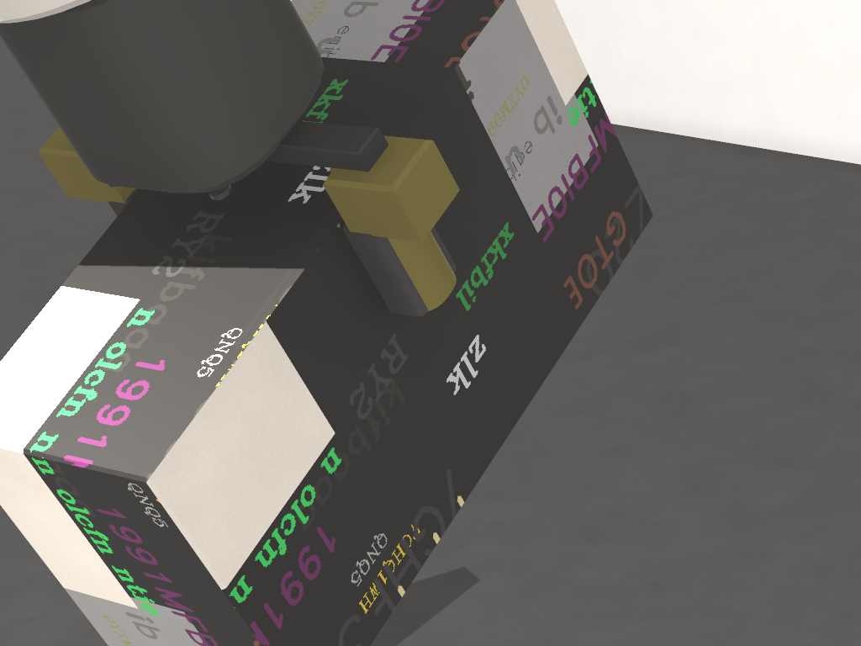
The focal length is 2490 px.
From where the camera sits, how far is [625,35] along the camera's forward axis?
402.5 cm

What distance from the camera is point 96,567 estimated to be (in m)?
0.584

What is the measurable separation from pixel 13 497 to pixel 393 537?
9.1cm

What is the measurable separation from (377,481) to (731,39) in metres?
3.328

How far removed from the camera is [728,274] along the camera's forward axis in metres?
3.331

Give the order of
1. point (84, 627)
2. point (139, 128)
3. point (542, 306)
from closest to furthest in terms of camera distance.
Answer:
point (139, 128)
point (542, 306)
point (84, 627)

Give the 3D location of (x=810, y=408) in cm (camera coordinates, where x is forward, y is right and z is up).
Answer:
(285.8, 43.7, -9.8)

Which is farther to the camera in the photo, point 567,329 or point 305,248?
point 567,329

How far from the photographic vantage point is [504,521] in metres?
2.666

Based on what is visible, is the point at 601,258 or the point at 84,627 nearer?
the point at 601,258

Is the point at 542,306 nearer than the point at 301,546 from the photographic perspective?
No

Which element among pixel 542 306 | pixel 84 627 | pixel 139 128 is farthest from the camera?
pixel 84 627

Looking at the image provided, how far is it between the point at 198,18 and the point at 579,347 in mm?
2618

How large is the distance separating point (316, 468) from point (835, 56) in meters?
3.218

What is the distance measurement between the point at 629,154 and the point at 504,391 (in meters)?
3.332

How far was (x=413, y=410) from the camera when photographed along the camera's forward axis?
0.598 metres

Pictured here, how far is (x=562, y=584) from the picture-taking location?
2.506 metres

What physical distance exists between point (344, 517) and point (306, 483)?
0.056ft

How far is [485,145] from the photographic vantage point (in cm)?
60.6

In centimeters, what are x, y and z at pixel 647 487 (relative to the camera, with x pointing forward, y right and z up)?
(270.5, 23.6, -17.9)

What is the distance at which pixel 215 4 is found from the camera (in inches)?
21.11

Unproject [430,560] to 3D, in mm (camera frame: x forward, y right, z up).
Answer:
(2597, 0, -248)

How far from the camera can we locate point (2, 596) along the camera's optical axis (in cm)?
264.5
